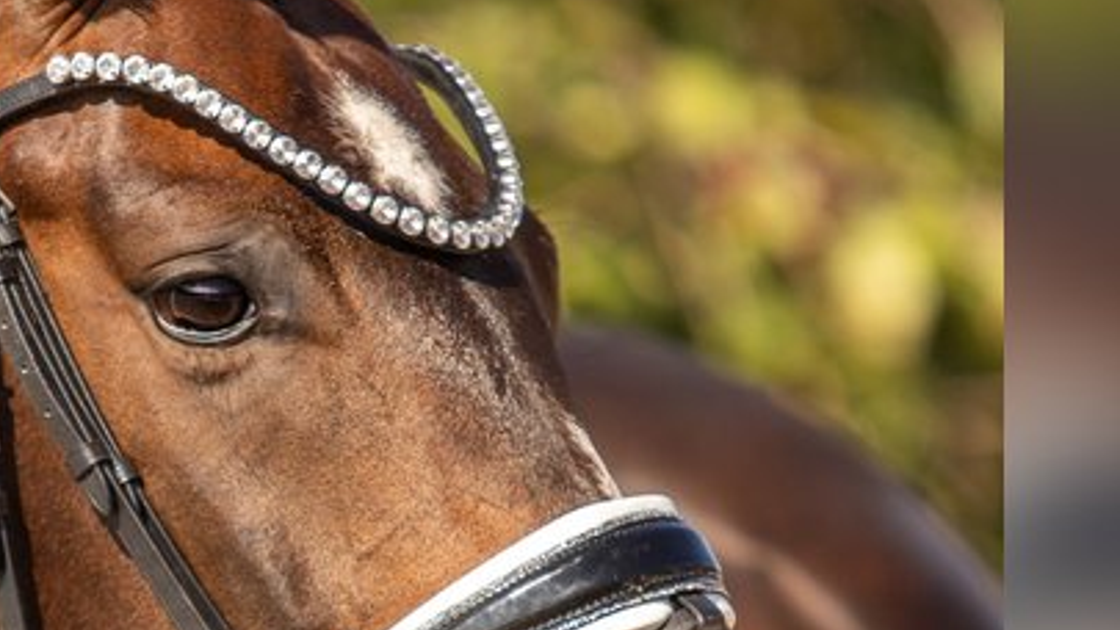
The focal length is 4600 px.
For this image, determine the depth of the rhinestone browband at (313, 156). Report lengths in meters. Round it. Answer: 1.7
